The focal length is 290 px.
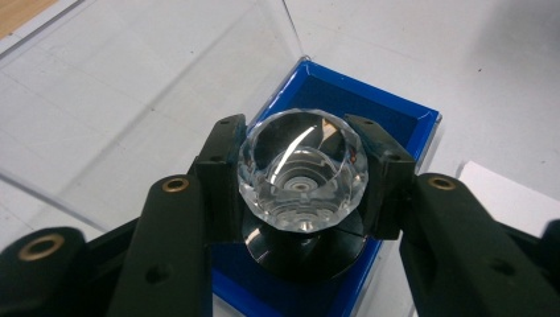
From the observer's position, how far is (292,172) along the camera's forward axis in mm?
92

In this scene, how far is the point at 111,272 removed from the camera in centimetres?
6.6

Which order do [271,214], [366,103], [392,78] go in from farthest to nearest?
[392,78]
[366,103]
[271,214]

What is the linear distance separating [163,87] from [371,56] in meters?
0.142

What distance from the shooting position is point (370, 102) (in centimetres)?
15.8

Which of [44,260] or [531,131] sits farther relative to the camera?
[531,131]

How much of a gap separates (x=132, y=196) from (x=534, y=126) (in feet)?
0.750

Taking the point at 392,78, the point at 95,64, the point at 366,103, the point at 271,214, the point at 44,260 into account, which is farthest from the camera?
the point at 95,64

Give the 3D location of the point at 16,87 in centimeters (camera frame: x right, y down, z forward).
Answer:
(-18.2, -4.9, 19.7)

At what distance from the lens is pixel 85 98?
0.621 feet

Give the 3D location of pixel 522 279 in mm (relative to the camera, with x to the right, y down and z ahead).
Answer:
(42, 21, 49)

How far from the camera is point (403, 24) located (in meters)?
0.206

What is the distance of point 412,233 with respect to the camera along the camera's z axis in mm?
78

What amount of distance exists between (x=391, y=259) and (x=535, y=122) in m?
0.121

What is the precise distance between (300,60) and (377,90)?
48mm

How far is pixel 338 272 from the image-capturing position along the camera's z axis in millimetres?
113

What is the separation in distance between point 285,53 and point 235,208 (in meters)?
0.143

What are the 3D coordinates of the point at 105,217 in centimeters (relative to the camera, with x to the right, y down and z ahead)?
(-9.2, 3.1, 15.0)

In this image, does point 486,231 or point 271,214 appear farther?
point 271,214

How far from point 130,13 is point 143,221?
8.96 inches

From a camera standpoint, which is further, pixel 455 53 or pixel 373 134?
pixel 455 53

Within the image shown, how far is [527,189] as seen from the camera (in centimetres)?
14.5

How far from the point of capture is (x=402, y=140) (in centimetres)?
14.5
